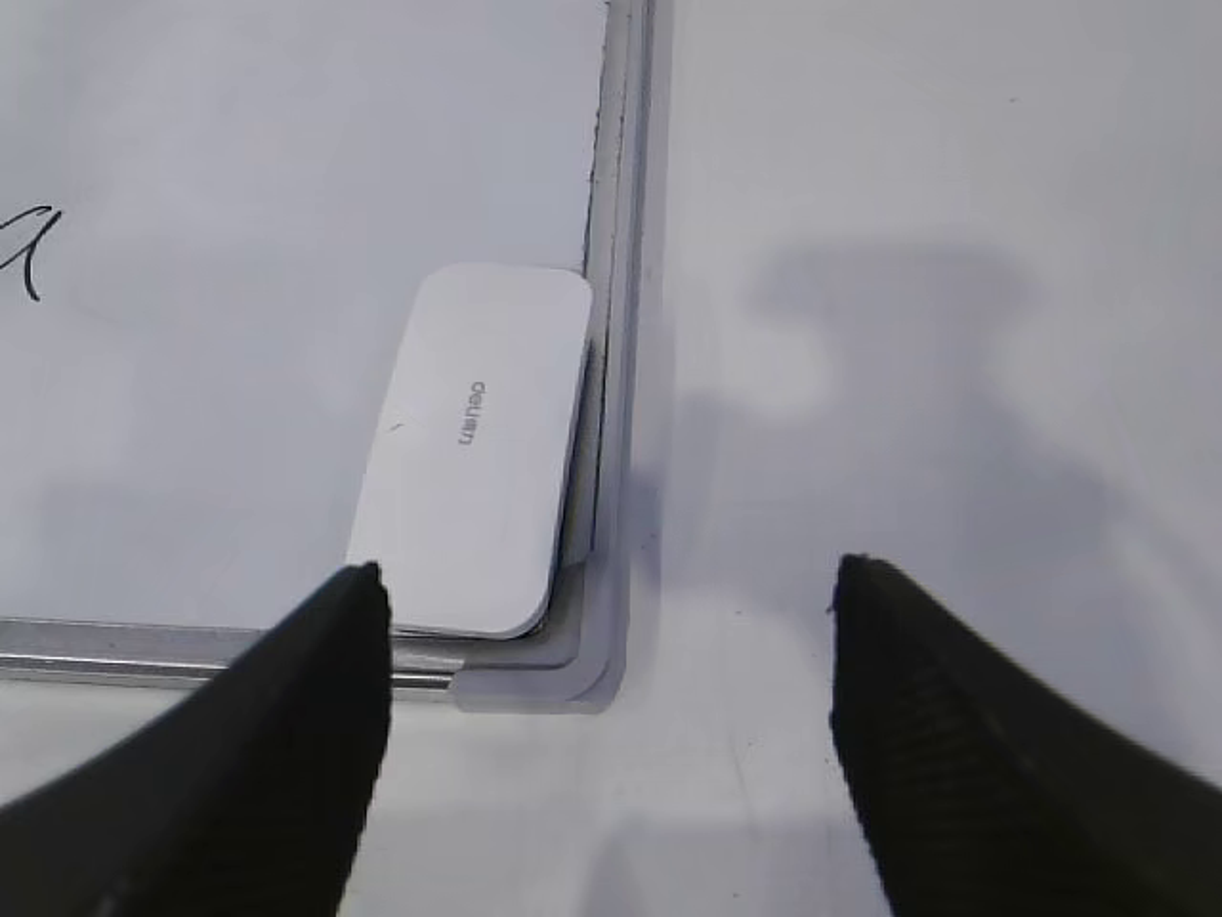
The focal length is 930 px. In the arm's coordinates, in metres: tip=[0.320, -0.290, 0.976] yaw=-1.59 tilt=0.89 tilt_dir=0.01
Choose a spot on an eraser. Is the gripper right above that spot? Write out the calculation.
Eraser: pixel (480, 446)
Spot straight below the gripper: (618, 772)
Gap right in the picture ≈ -0.040 m
Gap up in the picture ≈ 0.090 m
Picture right, in the arm's axes = (cos(yaw), sin(yaw)) = (cos(-1.59), sin(-1.59)) = (-0.019, -1.000)
Picture up, in the arm's axes = (-sin(yaw), cos(yaw)) = (1.000, -0.019)
Move = gap right × picture right + gap up × picture up = -0.040 × (-0.019, -1.000) + 0.090 × (1.000, -0.019) = (0.091, 0.038) m
Target = tip + move = (0.320, -0.290) + (0.091, 0.038) = (0.411, -0.252) m
Distance to move = √(0.091² + 0.038²) = 0.099 m
Lined up (within 0.02 m)? 0.099 ≥ 0.02, so no
